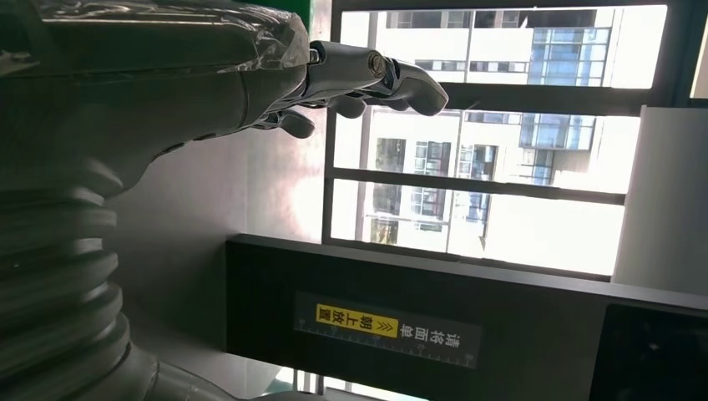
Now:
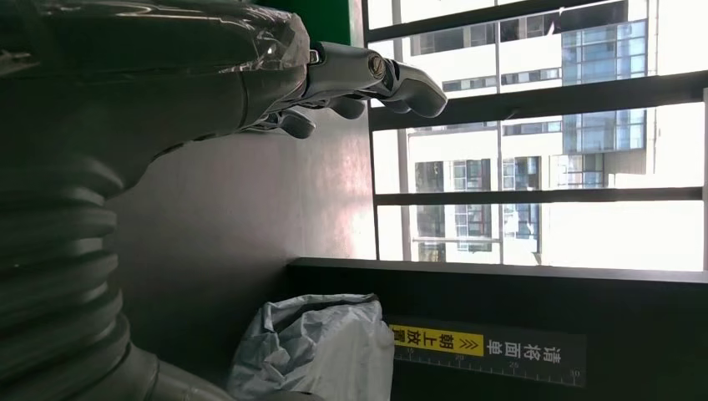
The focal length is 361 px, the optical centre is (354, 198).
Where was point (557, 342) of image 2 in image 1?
[458, 330]
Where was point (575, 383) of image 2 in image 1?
[468, 364]
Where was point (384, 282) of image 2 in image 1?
[319, 266]
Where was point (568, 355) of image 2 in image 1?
[465, 341]
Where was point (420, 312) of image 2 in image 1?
[346, 295]
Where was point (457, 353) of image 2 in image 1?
[374, 333]
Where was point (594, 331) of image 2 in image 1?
[489, 324]
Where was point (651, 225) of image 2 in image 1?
[583, 222]
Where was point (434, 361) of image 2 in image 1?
[354, 339]
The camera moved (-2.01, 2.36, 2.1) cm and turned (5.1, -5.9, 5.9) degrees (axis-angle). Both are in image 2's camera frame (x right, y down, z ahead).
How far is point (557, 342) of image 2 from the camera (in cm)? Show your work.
Same point in image 1: (458, 330)
Lens distortion: small
Corrected for the turn = (458, 330) rotated by (-5.1, 5.9, -5.9) degrees = (520, 359)
Parallax in x = 520 − 557 = -37 px
Pixels from centre = 520 − 354 = 166 px
Depth = (focal length × move right − pixels from centre × move ahead) / parallax = (361 × (-2.01) − 166 × 2.1) / (-37) = (-725.61 − 348.6) / (-37) = -1074.21 / (-37) = 29.0 cm
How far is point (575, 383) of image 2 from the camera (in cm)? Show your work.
Same point in image 1: (468, 364)
Lens distortion: small
Corrected for the turn = (468, 364) rotated by (-5.1, 5.9, -5.9) degrees = (537, 397)
Parallax in x = 537 − 575 = -38 px
Pixels from centre = 537 − 354 = 183 px
Depth = (focal length × move right − pixels from centre × move ahead) / parallax = (361 × (-2.01) − 183 × 2.1) / (-38) = (-725.61 − 384.3) / (-38) = -1109.91 / (-38) = 29.2 cm
